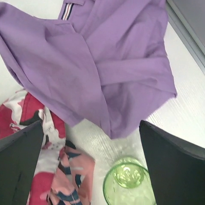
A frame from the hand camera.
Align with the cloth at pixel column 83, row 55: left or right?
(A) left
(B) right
(A) left
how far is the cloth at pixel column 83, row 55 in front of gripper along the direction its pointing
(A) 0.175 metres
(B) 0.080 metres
(A) 0.175 metres
